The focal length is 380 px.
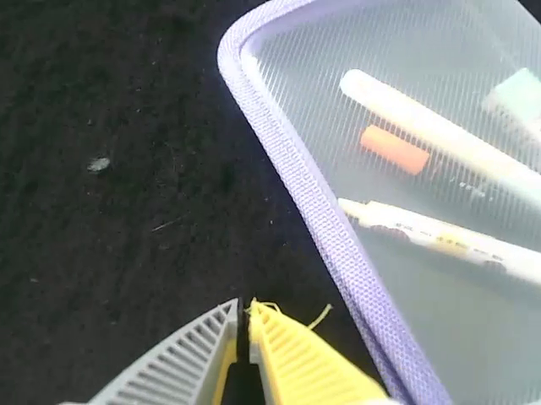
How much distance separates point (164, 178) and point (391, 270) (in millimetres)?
100

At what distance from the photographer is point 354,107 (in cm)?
16.7

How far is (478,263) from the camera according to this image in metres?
0.16

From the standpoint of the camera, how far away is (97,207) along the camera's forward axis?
0.16m

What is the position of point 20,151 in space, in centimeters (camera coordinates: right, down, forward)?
(-9.9, -1.9, 15.9)

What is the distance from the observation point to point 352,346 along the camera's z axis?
151 millimetres

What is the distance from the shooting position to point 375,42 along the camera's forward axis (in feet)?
0.57

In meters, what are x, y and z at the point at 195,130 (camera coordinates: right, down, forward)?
(-0.028, -0.029, 0.163)

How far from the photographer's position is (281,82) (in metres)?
0.17

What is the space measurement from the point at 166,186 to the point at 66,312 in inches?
2.42

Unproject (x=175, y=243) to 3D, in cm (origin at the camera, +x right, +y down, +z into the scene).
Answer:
(-3.5, 1.8, 15.5)

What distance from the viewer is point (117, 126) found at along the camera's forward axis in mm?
162

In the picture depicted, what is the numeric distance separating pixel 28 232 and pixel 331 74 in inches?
5.58

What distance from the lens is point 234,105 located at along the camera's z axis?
6.49 inches

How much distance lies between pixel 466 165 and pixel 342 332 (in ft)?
0.29

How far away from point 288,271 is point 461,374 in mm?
77

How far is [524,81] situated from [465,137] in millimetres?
41

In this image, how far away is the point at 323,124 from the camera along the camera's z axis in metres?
0.17
